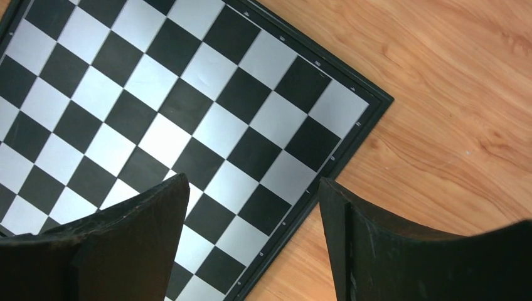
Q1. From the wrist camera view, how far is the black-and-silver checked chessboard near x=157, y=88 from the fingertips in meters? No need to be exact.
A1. around 0.14 m

